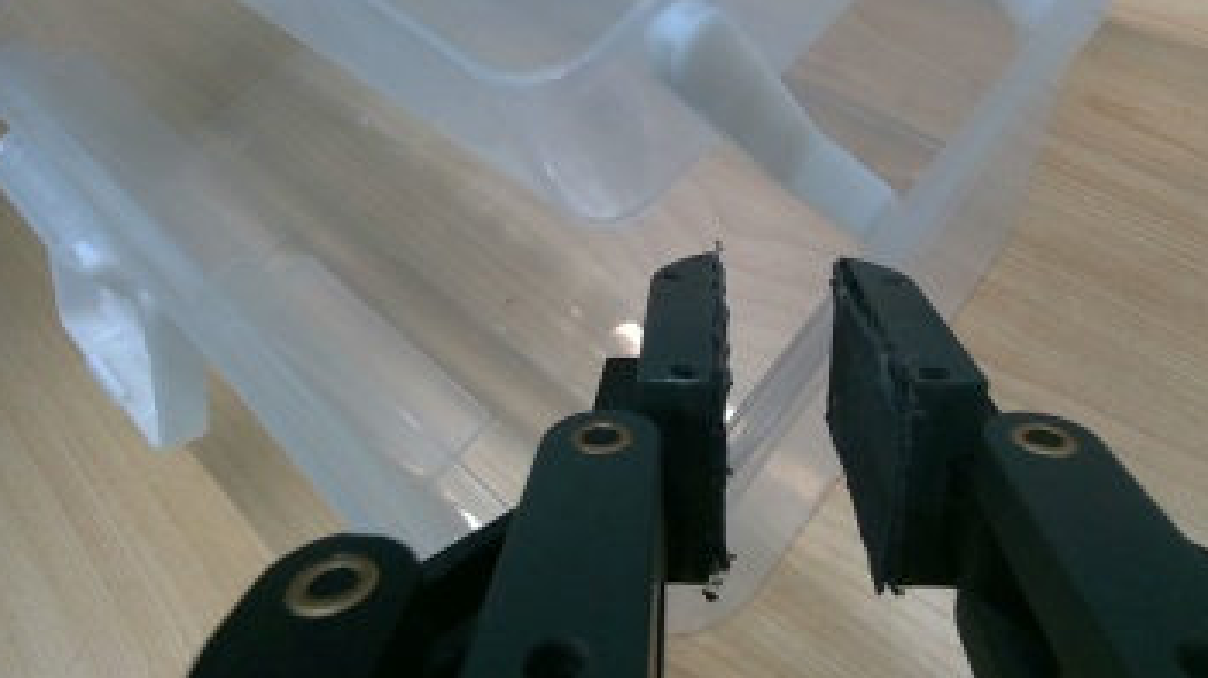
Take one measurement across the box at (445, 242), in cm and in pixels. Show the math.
True span ~ 23.0 cm
Edge pixels: (46, 242), (999, 242)
Apparent span = 999 - 46 = 953 px
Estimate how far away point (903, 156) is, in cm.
24.9
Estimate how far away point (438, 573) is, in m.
0.063
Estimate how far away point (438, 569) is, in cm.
6.3
